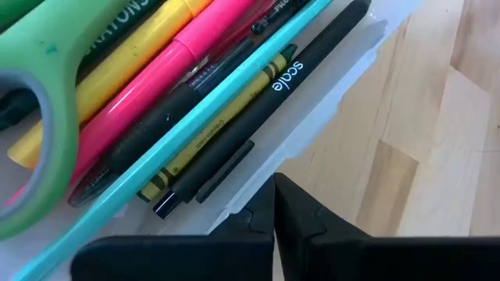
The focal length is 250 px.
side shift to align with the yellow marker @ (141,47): Left: 48 millimetres.
